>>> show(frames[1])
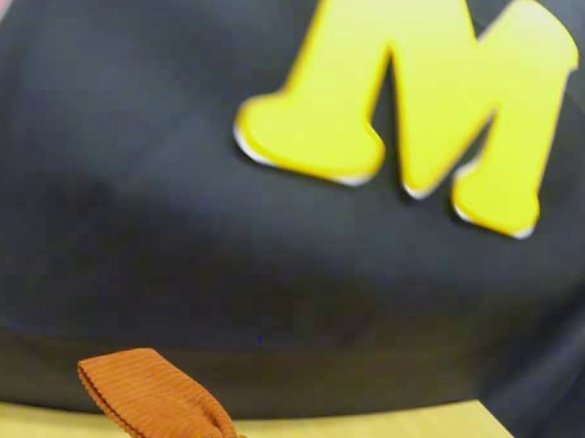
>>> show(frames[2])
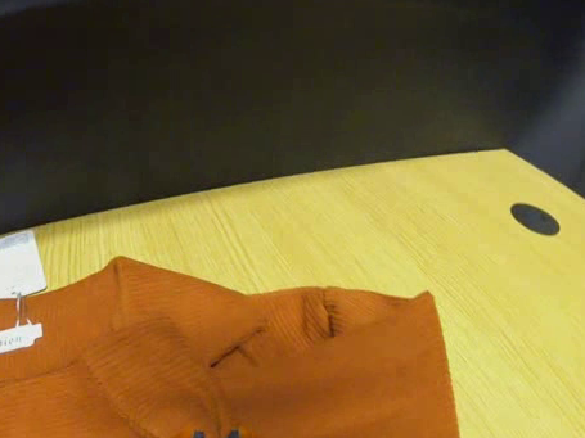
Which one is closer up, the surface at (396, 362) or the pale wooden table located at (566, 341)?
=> The surface at (396, 362).
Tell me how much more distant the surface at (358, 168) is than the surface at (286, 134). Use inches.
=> ~3.1 inches.
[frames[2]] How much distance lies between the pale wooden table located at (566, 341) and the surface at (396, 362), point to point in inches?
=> ~5.9 inches.
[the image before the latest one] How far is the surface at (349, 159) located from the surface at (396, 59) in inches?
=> ~4.5 inches.
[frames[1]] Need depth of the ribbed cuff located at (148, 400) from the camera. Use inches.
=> ~5.7 inches.
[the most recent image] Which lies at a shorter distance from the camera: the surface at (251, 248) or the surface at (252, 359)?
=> The surface at (252, 359).
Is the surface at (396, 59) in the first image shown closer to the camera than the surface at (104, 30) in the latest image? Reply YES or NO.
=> NO.
